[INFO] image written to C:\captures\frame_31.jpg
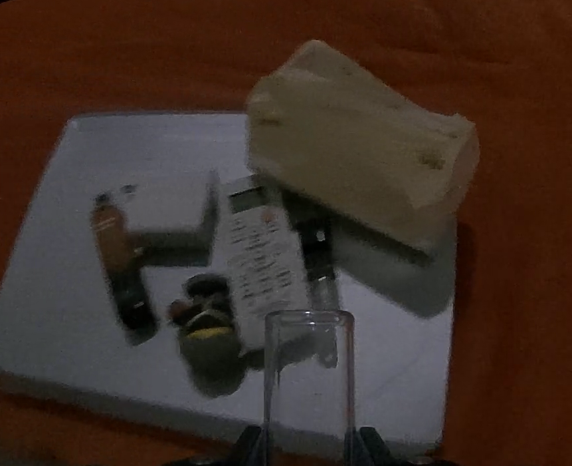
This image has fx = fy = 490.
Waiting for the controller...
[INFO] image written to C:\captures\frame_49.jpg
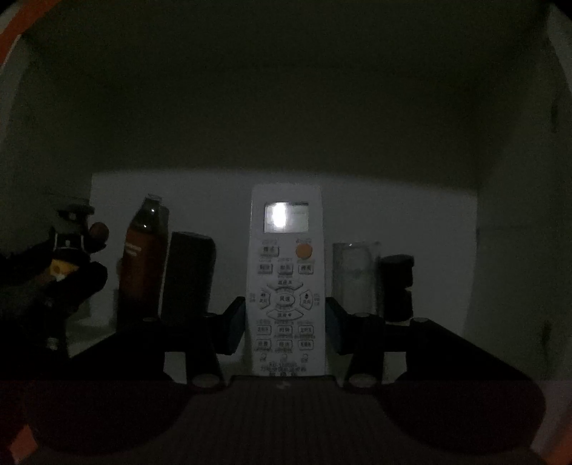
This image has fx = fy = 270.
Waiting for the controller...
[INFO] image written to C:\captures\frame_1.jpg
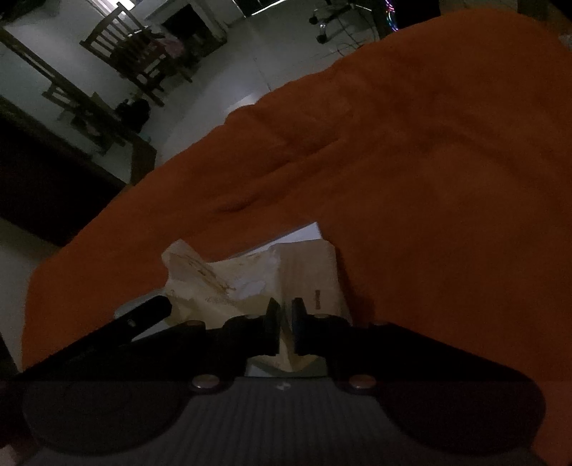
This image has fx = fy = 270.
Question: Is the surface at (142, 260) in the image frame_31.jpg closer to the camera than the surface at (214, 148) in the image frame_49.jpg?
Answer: no

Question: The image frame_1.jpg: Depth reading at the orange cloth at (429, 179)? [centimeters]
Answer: 26 cm

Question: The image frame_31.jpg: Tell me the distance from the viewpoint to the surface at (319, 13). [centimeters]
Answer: 49 cm

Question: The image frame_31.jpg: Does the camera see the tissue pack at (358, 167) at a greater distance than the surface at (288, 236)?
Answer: no

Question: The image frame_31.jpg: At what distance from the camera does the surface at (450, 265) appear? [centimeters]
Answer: 31 cm

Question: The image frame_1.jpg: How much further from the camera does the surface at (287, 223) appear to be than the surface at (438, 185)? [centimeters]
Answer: 7 cm

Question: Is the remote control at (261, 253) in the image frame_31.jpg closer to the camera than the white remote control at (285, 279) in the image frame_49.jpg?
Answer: no

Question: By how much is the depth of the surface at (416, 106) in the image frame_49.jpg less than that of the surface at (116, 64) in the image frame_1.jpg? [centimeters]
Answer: 141 cm

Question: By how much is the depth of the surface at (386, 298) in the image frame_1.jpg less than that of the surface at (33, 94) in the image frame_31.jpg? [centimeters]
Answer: 29 cm

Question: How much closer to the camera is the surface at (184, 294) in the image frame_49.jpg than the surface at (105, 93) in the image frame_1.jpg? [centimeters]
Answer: 171 cm

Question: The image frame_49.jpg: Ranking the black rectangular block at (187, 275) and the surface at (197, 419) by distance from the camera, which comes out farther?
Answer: the black rectangular block at (187, 275)

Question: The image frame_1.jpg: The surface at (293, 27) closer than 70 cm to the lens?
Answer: no

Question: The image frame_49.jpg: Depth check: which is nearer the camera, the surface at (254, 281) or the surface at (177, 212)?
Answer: the surface at (254, 281)

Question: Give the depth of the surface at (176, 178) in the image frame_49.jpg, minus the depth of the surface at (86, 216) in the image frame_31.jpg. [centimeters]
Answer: -19 cm

